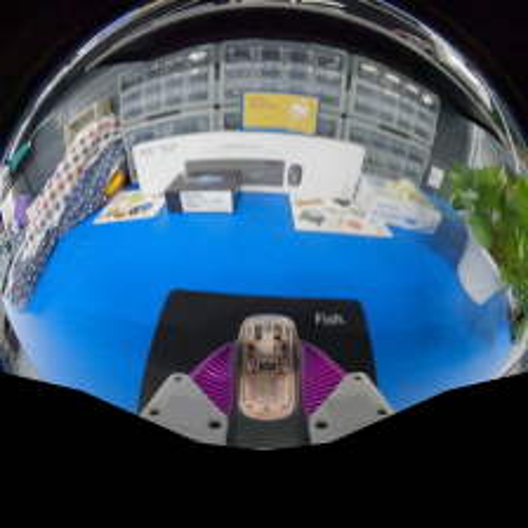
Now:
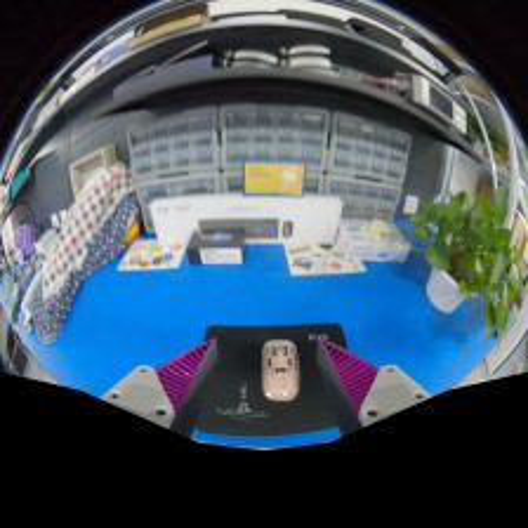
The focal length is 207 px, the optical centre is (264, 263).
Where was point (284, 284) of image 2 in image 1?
[285, 242]
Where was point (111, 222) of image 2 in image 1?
[93, 172]
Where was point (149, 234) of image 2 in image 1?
[134, 185]
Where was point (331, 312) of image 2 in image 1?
[348, 283]
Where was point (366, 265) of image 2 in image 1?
[391, 229]
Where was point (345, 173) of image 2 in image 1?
[367, 120]
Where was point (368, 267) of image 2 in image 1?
[394, 232]
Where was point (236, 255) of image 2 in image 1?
[226, 201]
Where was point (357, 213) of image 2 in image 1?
[380, 170]
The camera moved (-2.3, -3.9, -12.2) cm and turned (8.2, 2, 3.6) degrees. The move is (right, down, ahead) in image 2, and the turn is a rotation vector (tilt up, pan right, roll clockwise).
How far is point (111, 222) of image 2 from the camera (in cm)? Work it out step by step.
In image 1: (93, 172)
Lens distortion: too large to triangulate
Depth ≈ 50.1 cm
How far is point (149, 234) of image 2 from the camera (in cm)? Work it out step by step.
In image 1: (134, 185)
Lens distortion: too large to triangulate
Depth ≈ 64.8 cm
